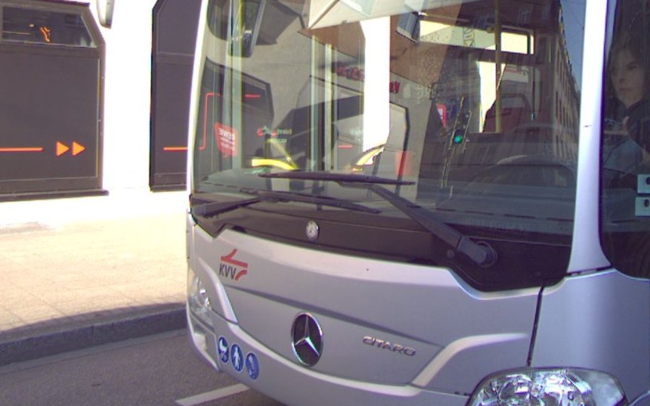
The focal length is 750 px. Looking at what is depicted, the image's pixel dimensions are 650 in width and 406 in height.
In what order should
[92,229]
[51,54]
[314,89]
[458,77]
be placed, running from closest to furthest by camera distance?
[458,77] < [314,89] < [92,229] < [51,54]

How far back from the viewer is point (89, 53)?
969 cm

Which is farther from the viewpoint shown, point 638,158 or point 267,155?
point 267,155

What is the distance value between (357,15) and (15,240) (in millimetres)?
5999

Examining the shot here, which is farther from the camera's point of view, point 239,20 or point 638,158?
point 239,20

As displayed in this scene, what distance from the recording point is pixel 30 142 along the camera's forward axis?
9311 mm

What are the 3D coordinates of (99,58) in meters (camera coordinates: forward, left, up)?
(9.79, 3.01, 1.85)

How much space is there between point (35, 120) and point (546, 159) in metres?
8.12

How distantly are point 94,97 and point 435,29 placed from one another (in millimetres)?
7171

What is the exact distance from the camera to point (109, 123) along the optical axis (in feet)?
31.6

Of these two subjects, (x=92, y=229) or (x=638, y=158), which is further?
(x=92, y=229)

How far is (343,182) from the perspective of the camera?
9.68ft

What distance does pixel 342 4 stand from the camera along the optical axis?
336cm

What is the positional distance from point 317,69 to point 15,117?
584 centimetres

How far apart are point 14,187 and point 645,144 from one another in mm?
8226

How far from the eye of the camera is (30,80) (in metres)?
9.22

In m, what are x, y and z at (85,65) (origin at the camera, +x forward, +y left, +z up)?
(9.69, 3.18, 1.74)

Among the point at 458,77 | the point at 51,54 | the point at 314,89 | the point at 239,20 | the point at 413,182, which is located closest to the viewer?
the point at 413,182

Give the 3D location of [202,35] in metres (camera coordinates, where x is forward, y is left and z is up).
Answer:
(3.97, 0.66, 0.87)

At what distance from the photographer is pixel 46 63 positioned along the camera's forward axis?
9.31 meters

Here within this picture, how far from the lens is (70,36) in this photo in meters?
10.3

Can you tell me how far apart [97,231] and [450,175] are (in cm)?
650

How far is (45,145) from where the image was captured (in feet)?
30.9
